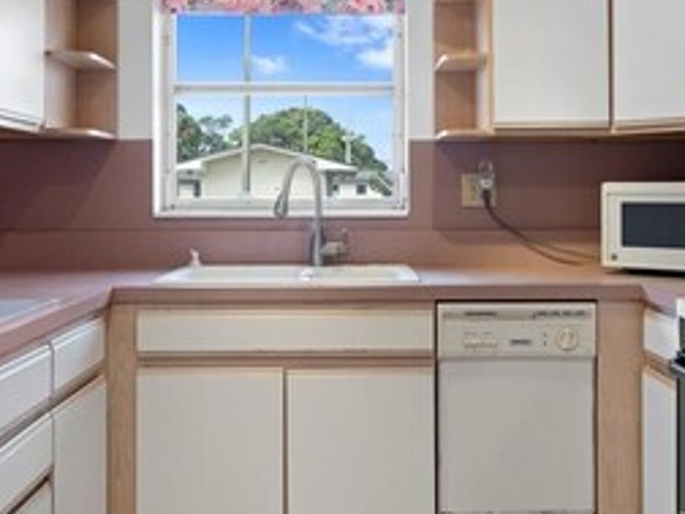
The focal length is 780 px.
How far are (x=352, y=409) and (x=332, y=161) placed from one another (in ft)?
3.36

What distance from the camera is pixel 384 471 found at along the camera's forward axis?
7.58ft

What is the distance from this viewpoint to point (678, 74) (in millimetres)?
2311

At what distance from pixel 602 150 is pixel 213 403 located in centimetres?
162

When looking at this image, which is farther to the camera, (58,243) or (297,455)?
(58,243)

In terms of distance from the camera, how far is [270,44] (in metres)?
2.93

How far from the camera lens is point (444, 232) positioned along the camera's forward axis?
286 centimetres

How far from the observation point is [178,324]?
228 cm

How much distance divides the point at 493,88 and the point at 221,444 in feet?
4.54

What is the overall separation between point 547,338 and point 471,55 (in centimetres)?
96

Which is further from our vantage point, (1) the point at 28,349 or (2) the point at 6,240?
(2) the point at 6,240

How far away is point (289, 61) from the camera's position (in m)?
2.94

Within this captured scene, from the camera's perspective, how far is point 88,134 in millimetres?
2661

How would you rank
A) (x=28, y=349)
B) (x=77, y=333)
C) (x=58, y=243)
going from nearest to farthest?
(x=28, y=349) → (x=77, y=333) → (x=58, y=243)

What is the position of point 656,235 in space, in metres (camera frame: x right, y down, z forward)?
(0.98, -0.07, 2.40)

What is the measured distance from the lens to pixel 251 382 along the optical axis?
2.30m

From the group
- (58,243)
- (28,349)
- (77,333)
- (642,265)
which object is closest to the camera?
(28,349)

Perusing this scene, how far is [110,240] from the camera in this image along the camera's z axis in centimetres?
288

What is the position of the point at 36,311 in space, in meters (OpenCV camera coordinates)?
(-0.67, 0.11, 1.78)

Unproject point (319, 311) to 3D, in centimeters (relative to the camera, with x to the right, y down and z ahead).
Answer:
(-6, 15, 227)

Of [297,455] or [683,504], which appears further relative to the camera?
[297,455]

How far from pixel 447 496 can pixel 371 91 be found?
4.81ft

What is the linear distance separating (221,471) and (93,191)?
3.79 ft
